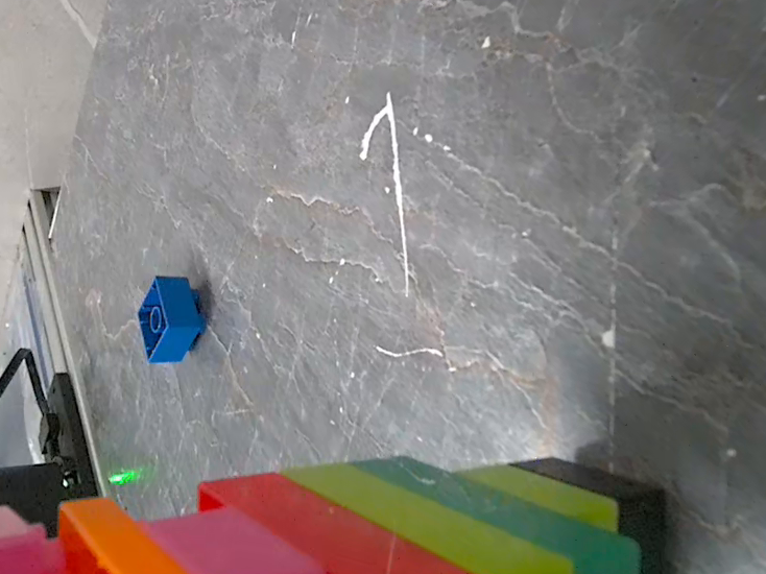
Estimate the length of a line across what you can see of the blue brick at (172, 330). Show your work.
Physical span ≈ 4.3 cm
Edges: (172, 277), (172, 363)
Apparent span = 363 − 277 = 86 px
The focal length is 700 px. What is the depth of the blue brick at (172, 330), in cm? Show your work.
Distance from the camera = focal length × physical span ÷ apparent span = 700 × 4.3 ÷ 86 = 35.0 cm
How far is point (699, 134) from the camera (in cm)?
16.2
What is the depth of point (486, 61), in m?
0.217
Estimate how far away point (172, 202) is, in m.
0.417
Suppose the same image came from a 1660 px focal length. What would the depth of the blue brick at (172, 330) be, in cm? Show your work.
Distance from the camera = focal length × physical span ÷ apparent span = 1660 × 4.3 ÷ 86 = 83.0 cm
